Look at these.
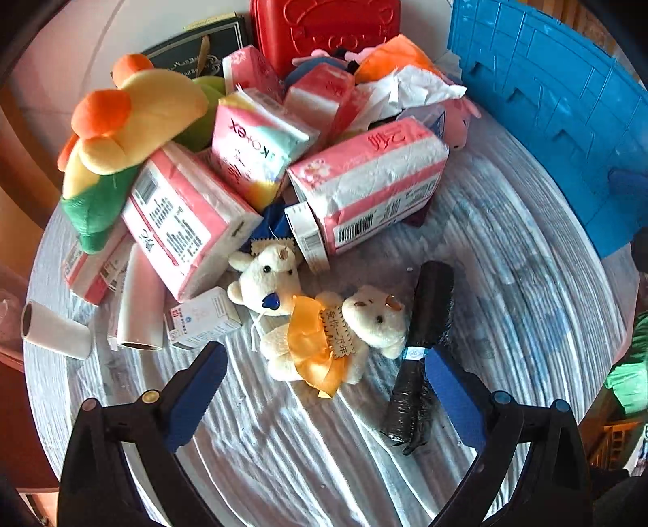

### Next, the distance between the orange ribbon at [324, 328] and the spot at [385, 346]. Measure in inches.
1.8 in.

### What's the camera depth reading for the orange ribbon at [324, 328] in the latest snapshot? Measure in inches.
6.8 in.

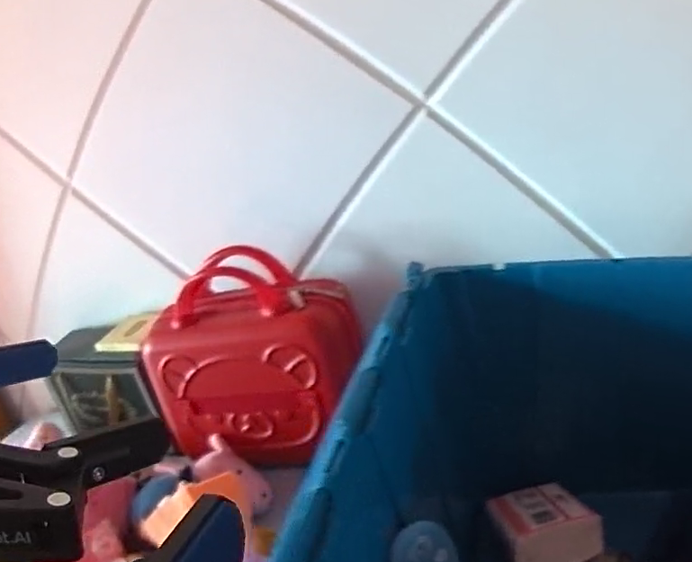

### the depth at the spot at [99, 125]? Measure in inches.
31.4 in.

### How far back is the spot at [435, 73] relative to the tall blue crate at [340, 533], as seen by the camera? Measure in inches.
15.0 in.

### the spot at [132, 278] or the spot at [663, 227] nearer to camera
The spot at [663, 227].

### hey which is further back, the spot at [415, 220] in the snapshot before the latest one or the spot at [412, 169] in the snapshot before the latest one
The spot at [415, 220] in the snapshot before the latest one.

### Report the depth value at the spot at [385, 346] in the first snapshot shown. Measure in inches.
6.7 in.

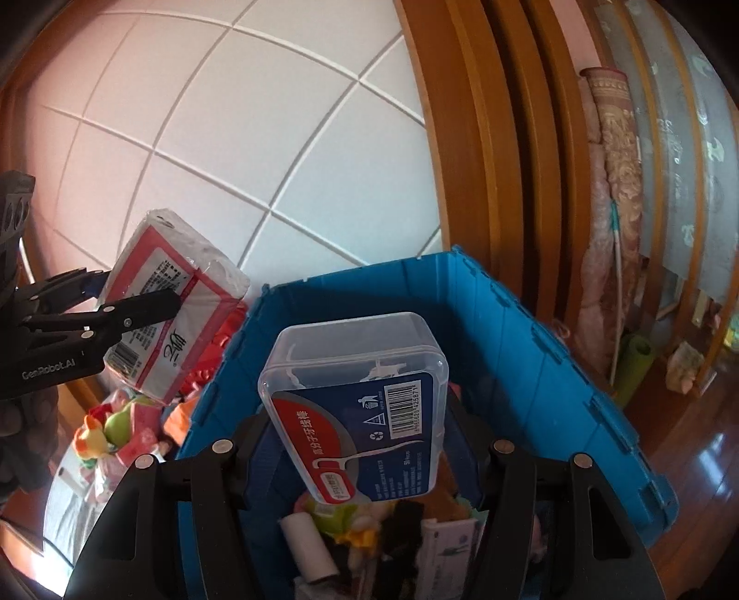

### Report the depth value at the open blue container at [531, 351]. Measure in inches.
11.1 in.

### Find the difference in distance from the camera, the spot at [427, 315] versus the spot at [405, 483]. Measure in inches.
19.4 in.

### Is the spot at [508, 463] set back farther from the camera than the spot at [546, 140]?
Nope.

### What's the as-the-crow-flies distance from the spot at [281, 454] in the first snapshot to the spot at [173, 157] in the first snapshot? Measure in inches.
10.0 in.

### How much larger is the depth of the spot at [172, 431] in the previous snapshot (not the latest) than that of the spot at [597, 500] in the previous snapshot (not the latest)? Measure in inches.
8.1 in.

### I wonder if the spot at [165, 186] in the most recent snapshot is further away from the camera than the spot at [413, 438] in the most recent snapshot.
Yep.

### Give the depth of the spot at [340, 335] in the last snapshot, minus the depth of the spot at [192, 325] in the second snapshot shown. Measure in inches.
-24.1 in.

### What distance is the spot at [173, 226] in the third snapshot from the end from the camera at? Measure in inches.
6.2 in.

